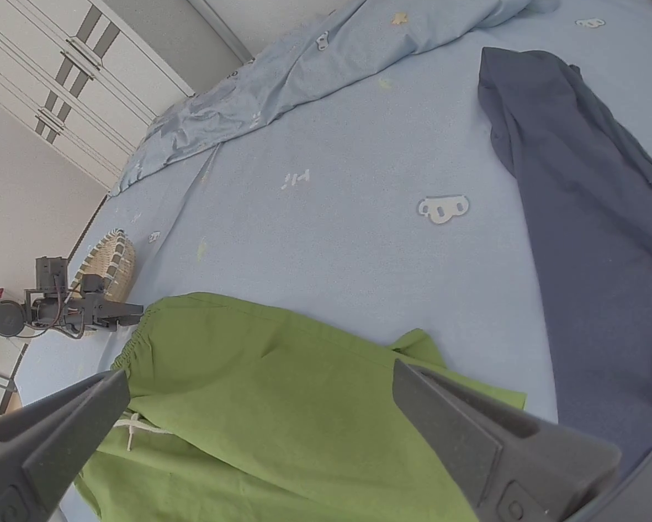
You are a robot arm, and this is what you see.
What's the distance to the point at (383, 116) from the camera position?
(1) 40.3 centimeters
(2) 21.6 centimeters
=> (1) 40.3 centimeters
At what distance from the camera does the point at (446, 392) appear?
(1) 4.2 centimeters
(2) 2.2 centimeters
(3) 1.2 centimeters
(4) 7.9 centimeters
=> (4) 7.9 centimeters
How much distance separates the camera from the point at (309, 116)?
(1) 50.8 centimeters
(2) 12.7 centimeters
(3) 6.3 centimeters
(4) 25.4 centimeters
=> (1) 50.8 centimeters
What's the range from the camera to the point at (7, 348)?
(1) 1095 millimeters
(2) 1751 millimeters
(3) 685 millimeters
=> (2) 1751 millimeters
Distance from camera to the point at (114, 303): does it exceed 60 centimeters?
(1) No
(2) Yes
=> (1) No
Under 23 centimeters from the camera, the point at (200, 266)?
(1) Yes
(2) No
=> (2) No
